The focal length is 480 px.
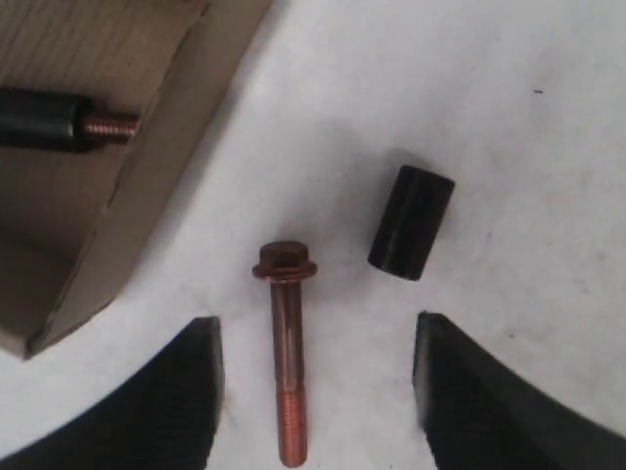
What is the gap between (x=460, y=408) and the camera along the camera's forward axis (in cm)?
8.8

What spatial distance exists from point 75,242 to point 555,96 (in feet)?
0.506

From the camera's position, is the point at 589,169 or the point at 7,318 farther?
the point at 589,169

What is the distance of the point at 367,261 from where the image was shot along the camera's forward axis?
154mm

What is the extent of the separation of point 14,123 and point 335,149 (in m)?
0.091

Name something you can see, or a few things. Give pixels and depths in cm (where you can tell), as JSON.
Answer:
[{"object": "box", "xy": [147, 166]}, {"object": "copper bolt", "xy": [287, 352], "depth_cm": 14.8}, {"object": "loose black sleeve", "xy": [411, 222], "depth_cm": 14.2}]

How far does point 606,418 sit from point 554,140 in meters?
0.094

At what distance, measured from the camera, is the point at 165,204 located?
14.7 cm

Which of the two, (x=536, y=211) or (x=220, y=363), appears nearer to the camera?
(x=220, y=363)

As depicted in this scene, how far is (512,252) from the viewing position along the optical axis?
0.155 meters

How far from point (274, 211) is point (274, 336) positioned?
0.039 meters

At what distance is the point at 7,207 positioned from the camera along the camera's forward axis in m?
0.146

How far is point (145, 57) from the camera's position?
0.144 meters

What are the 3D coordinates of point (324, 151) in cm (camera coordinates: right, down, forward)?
(0.3, -2.0, 15.0)

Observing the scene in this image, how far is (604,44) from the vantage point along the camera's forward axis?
150 millimetres

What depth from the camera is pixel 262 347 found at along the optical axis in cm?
15.4

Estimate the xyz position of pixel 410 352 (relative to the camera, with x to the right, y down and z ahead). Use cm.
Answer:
(3.1, 4.5, 15.7)
